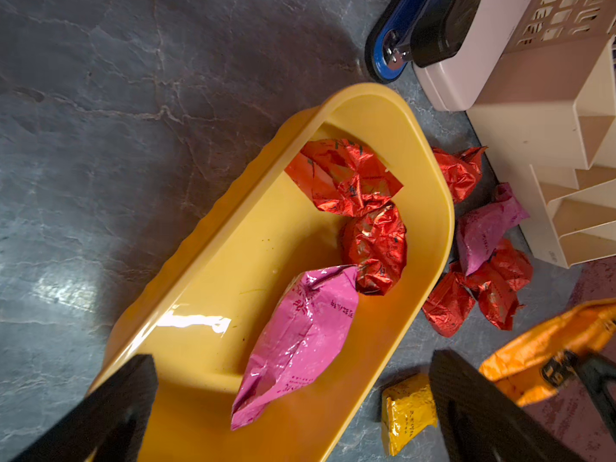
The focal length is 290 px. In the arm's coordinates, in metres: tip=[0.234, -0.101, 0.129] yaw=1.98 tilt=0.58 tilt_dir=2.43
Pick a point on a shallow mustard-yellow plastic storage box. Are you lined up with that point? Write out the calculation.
Shallow mustard-yellow plastic storage box: pixel (195, 321)
Going straight down, the gripper lands at: (203, 245)
Gap right in the picture ≈ -0.010 m
Gap up in the picture ≈ -0.048 m
Picture right, in the arm's axes = (cos(yaw), sin(yaw)) = (cos(1.98), sin(1.98)) = (-0.398, 0.917)
Picture up, in the arm's axes = (-sin(yaw), cos(yaw)) = (-0.917, -0.398)
Move = gap right × picture right + gap up × picture up = -0.010 × (-0.398, 0.917) + (-0.048) × (-0.917, -0.398) = (0.048, 0.010) m
New position = tip + move = (0.234, -0.101) + (0.048, 0.010) = (0.282, -0.091) m
Length of the move = √(0.048² + 0.010²) = 0.049 m
Lined up (within 0.02 m)? 0.049 ≥ 0.02, so no
